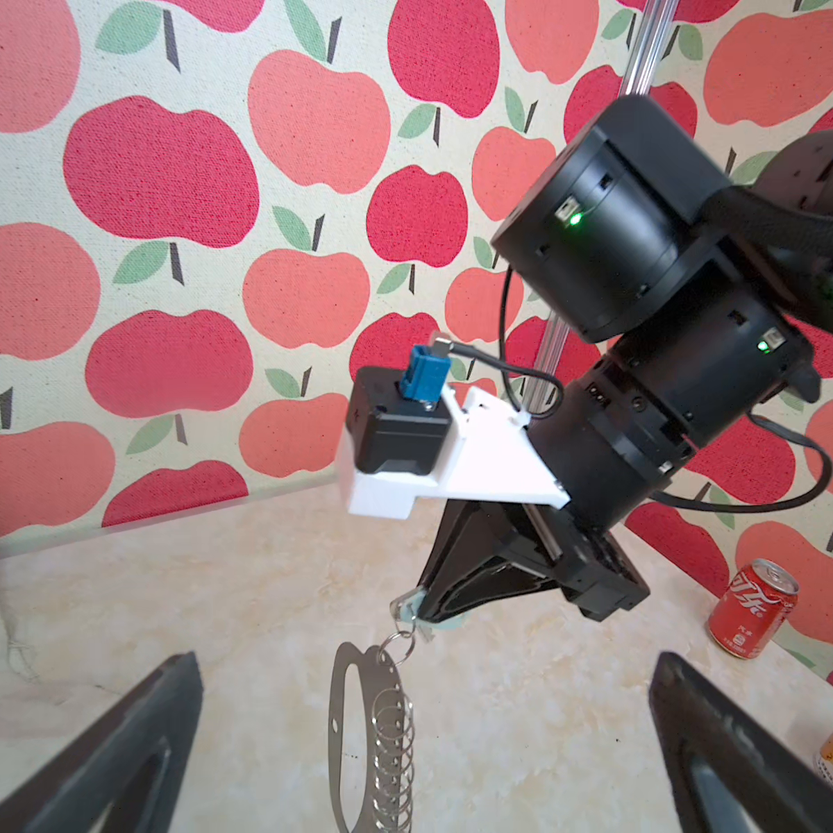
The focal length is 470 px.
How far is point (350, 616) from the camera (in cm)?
55.1
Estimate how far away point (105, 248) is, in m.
0.474
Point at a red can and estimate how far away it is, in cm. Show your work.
Pixel: (755, 605)
Opposite edges: (723, 649), (781, 568)
Size in pixels = sqrt((781 - 723)^2 + (649 - 568)^2) = 100 px
True size ≈ 12.5 cm
Depth = focal length * true size / size in pixels = 470 * 12.5 / 100 = 58.8 cm
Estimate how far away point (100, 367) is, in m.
0.519
